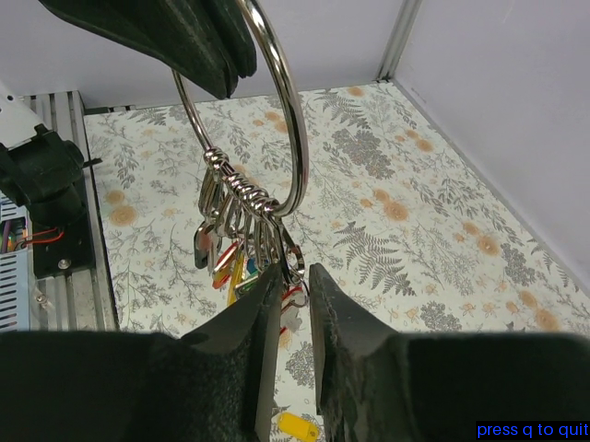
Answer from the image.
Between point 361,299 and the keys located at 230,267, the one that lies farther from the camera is point 361,299.
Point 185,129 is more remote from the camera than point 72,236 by 18.5 cm.
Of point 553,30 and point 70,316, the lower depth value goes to point 70,316.
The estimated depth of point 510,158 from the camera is 70.7 cm.
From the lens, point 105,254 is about 50.6 cm away.
